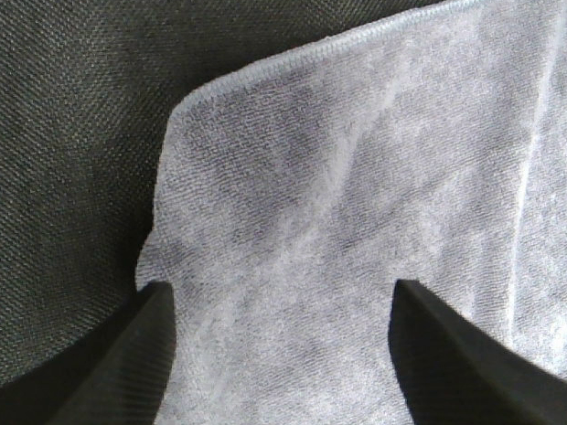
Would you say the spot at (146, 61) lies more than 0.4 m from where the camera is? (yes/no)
No
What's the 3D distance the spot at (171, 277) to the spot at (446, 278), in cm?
About 11.6 cm
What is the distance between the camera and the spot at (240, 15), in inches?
About 6.4 in
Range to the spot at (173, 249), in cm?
About 16.3 cm
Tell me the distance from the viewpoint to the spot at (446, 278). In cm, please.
About 19.8 cm
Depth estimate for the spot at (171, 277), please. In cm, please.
About 16.4 cm
